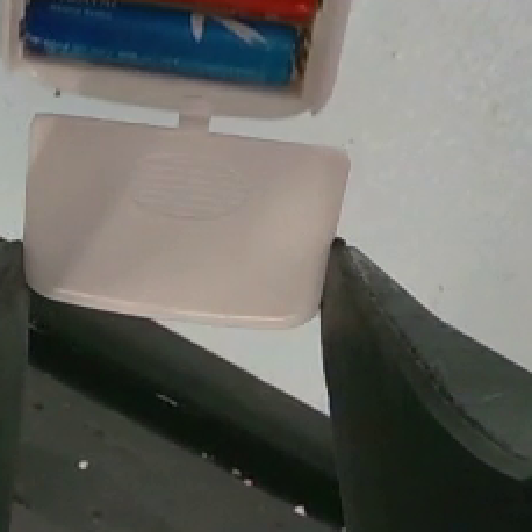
<question>Tell me the width of the battery lid in the real world.</question>
<answer>0.031m</answer>
<question>What would a ruler say the battery lid is, lengthwise?</question>
<answer>0.050m</answer>
